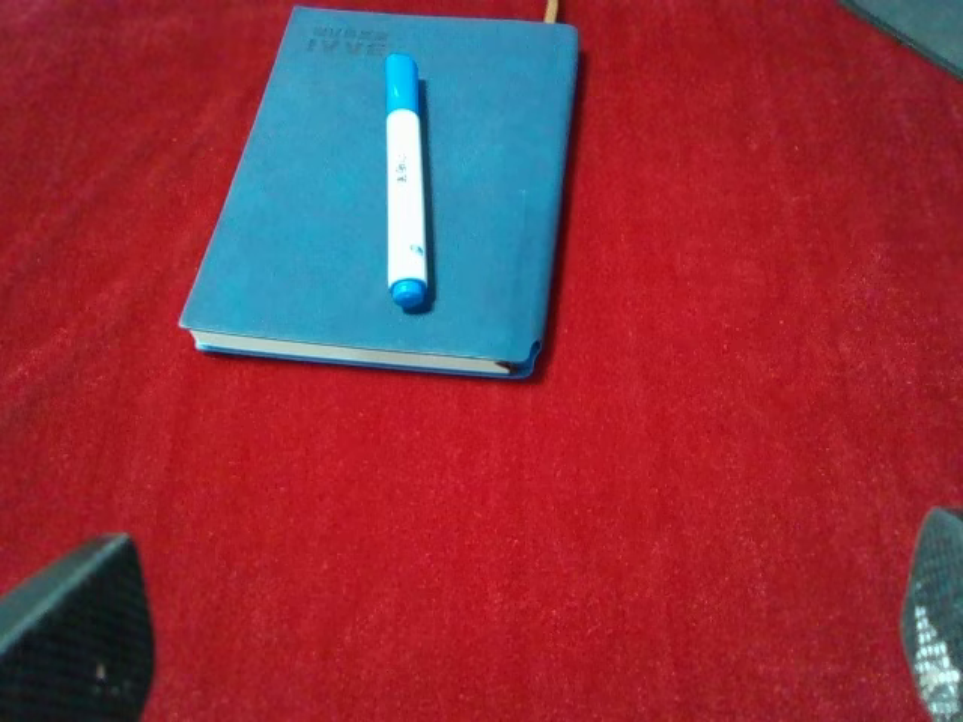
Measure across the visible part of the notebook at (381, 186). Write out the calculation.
Real size ≈ 15.1 cm
Edge pixels: (236, 173), (561, 204)
Size in the image = √((561 − 236)² + (204 − 173)²) = 326 px
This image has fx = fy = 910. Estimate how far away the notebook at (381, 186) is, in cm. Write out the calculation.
Distance = focal length × real size / size in the image = 910 × 15.1 / 326 = 42.2 cm
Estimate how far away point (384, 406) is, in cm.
37.7
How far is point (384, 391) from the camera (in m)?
0.381
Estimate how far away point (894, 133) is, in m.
0.449
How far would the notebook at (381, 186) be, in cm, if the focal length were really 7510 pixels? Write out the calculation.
Distance = focal length × real size / size in the image = 7510 × 15.1 / 326 = 347.9 cm
